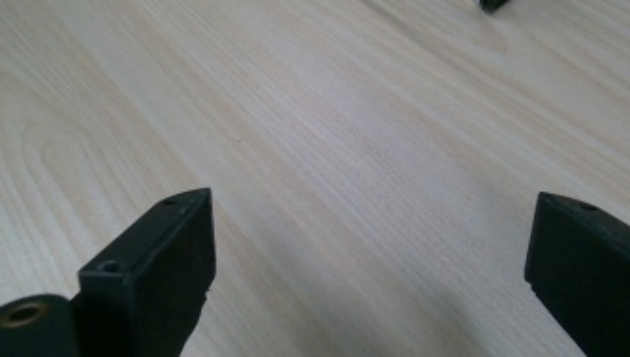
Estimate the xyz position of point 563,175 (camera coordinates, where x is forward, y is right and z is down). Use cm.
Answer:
(14.5, 9.0, -0.1)

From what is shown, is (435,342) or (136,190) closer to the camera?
(435,342)

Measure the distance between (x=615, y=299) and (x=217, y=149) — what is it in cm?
13.2

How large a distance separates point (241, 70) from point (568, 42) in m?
0.141

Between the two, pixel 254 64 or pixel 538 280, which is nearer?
pixel 538 280

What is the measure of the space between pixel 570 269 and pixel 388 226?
0.216 ft

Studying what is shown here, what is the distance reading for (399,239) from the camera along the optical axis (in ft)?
0.455

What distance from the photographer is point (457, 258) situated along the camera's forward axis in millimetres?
134

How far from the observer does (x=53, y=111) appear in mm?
174

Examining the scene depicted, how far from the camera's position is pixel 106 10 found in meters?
0.198

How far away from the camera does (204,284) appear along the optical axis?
0.292 feet

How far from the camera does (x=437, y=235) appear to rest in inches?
5.44

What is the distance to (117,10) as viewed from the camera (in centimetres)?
19.8

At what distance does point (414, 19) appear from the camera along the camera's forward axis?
182 mm

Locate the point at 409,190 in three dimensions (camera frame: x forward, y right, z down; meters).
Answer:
(0.146, 0.034, 0.004)

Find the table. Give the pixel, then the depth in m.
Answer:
[328, 132], 0.159 m

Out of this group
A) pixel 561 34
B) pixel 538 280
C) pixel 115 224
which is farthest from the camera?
pixel 561 34
